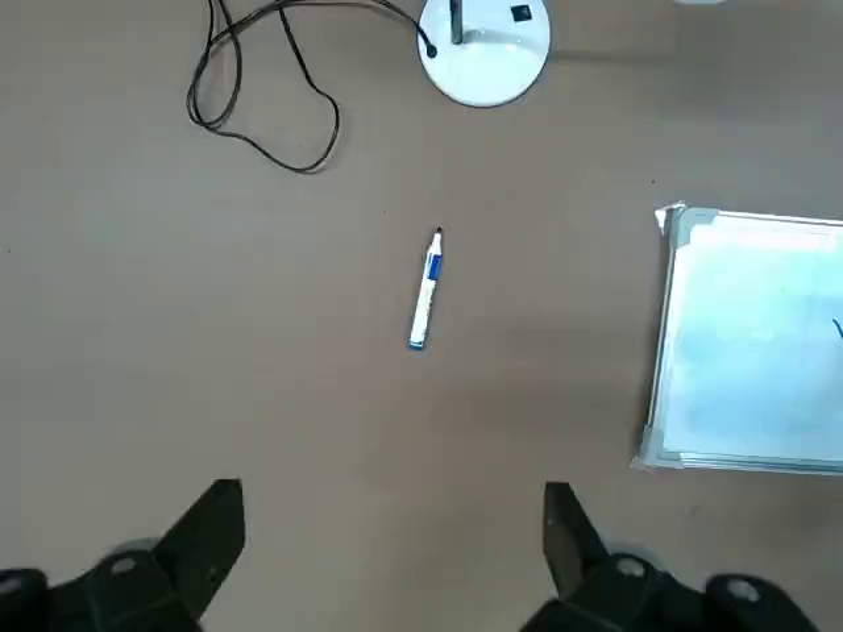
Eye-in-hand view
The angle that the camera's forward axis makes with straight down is 5 degrees.
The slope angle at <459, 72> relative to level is 7 degrees.
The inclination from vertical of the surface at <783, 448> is 89 degrees.
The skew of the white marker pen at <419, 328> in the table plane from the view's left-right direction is 78 degrees.
